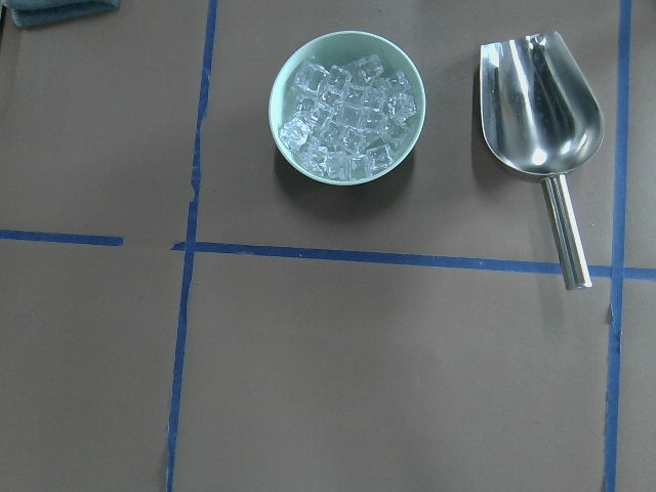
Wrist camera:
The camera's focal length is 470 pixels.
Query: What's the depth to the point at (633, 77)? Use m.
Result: 0.434m
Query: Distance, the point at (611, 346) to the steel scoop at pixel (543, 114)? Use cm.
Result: 21.5cm
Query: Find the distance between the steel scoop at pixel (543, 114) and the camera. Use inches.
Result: 16.5in
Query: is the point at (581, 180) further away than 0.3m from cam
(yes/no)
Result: yes
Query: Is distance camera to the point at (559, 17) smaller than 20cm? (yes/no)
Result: no
